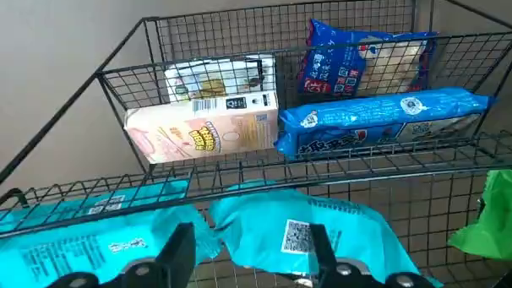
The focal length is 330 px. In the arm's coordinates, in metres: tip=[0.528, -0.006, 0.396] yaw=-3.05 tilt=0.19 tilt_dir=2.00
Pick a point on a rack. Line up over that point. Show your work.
Rack: at (290, 8)
Going straight down, the gripper lands at: (253, 235)
Error right in the picture ≈ 0.061 m
Error up in the picture ≈ 0.118 m
Picture right, in the arm's axes = (cos(yaw), sin(yaw)) = (cos(-3.05), sin(-3.05)) = (-0.996, -0.091)
Picture up, in the arm's axes = (-sin(yaw), cos(yaw)) = (0.091, -0.996)
Move = error right × picture right + error up × picture up = 0.061 × (-0.996, -0.091) + 0.118 × (0.091, -0.996) = (-0.050, -0.123) m
Goal = tip + move = (0.528, -0.006) + (-0.050, -0.123) = (0.478, -0.129) m
Length of the move = √((-0.050)² + (-0.123)²) = 0.133 m
Lined up before the move (within 0.02 m)? 0.133 ≥ 0.02, so no
